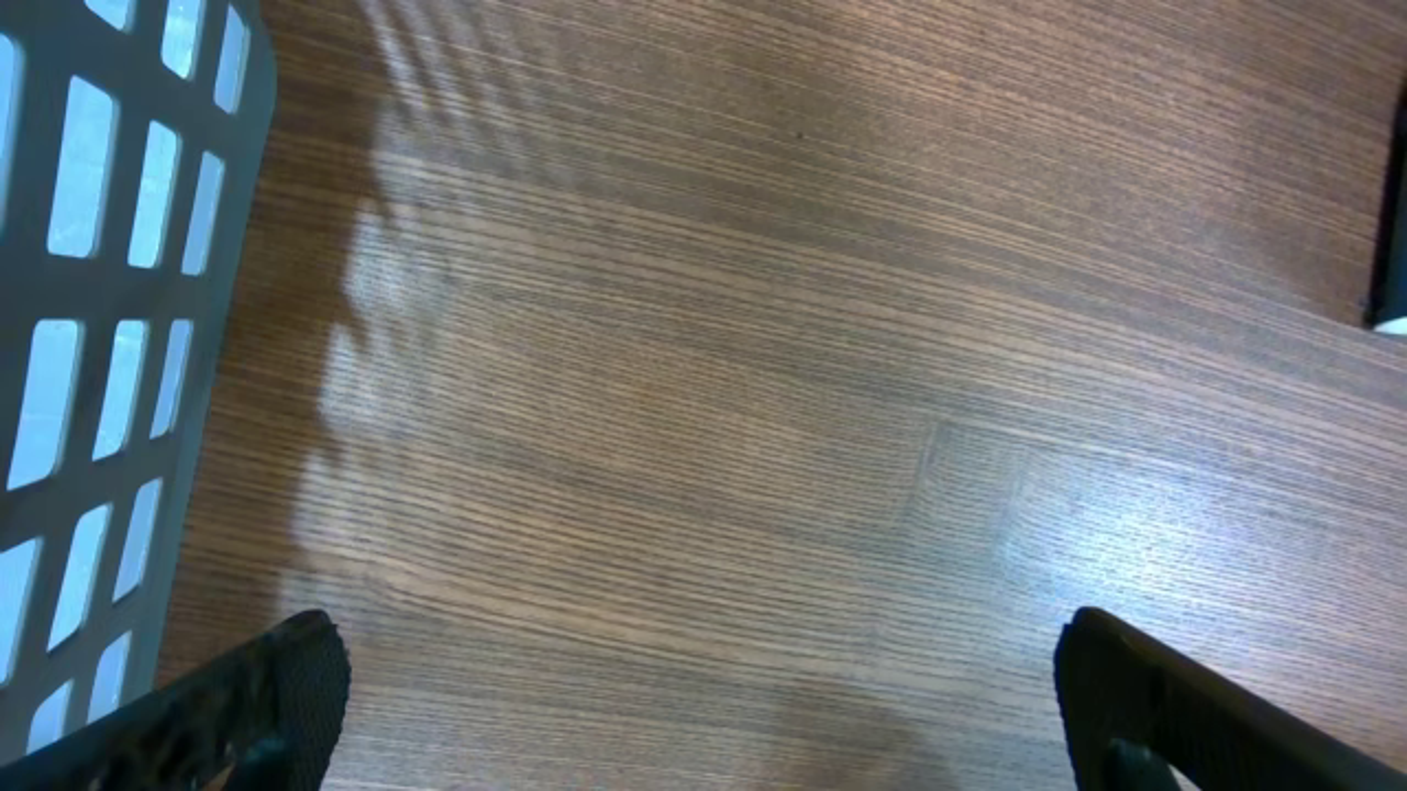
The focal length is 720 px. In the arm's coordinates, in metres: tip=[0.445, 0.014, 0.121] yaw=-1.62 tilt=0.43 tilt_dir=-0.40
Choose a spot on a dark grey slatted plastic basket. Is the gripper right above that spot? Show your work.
Dark grey slatted plastic basket: pixel (135, 75)
Spot straight below the gripper: (636, 481)
Offset right in the image ≈ -0.100 m
Offset up in the image ≈ 0.090 m
Image right, in the arm's axes = (cos(yaw), sin(yaw)) = (cos(-1.62), sin(-1.62)) = (-0.049, -0.999)
Image up, in the arm's axes = (-sin(yaw), cos(yaw)) = (0.999, -0.049)
Move = offset right · image right + offset up · image up = -0.100 · (-0.049, -0.999) + 0.090 · (0.999, -0.049) = (0.095, 0.095) m
Goal = tip + move = (0.445, 0.014) + (0.095, 0.095) = (0.540, 0.109) m
Length of the move = √(0.095² + 0.095²) = 0.134 m
Lined up (within 0.02 m)? 0.134 ≥ 0.02, so no
